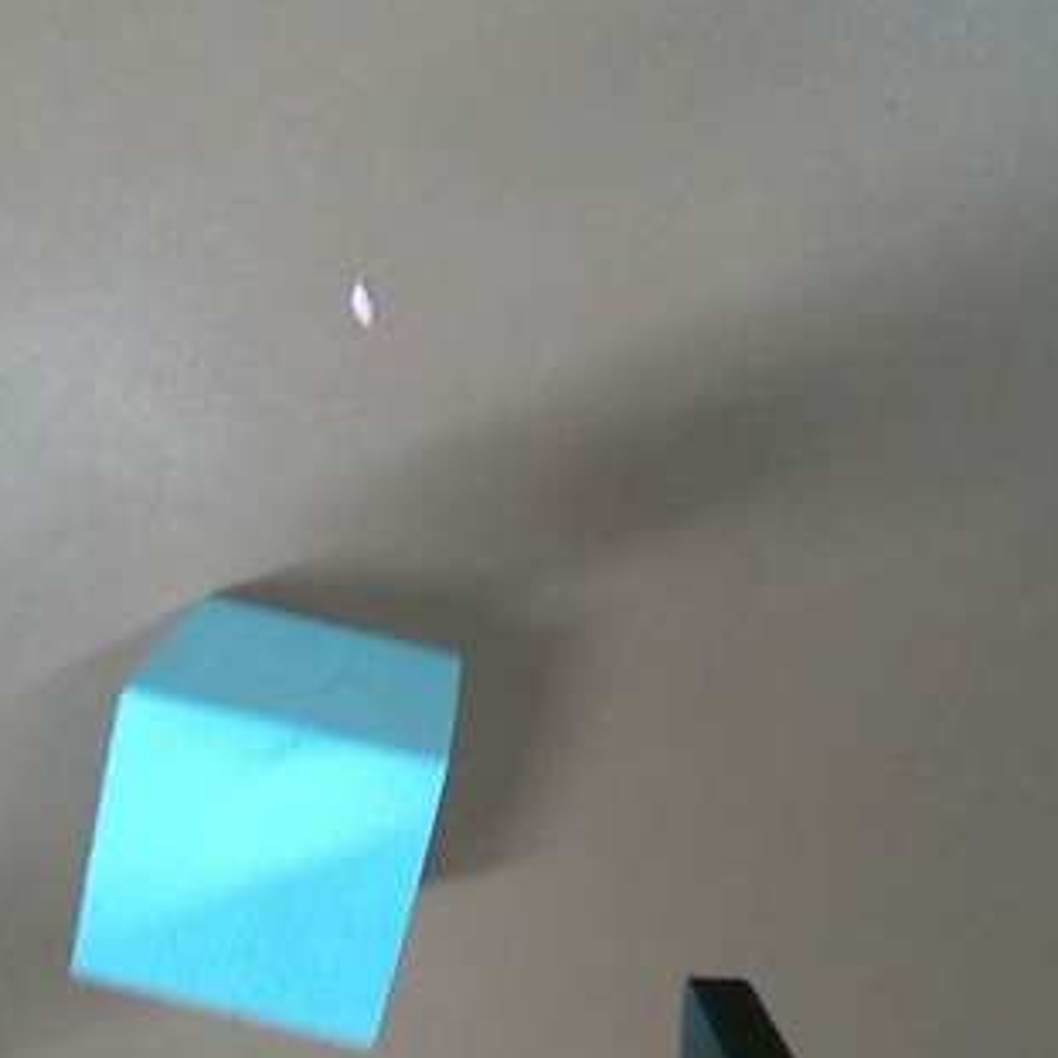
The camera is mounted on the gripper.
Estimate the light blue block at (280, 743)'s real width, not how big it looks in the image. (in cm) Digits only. 5.9
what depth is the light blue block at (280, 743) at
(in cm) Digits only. 23.4
